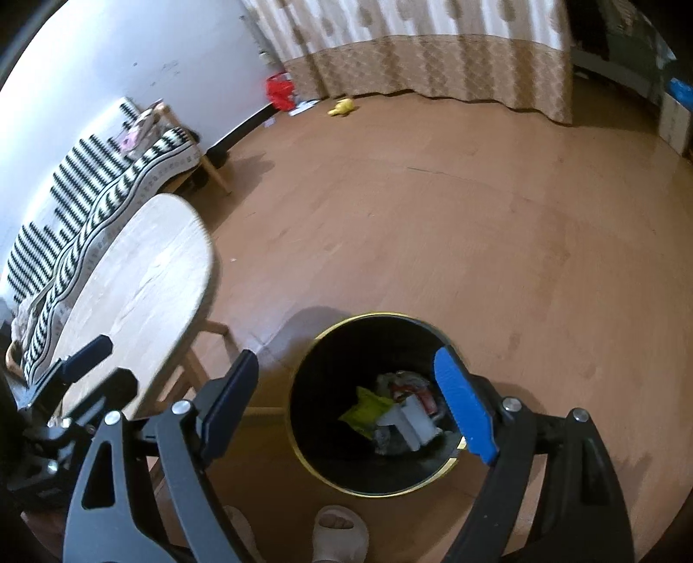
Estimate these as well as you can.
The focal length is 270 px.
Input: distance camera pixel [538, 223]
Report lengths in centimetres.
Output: 60.8 cm
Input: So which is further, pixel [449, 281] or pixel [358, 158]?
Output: pixel [358, 158]
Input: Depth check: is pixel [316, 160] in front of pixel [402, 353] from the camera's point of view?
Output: no
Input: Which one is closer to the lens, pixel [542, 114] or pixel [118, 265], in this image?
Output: pixel [118, 265]
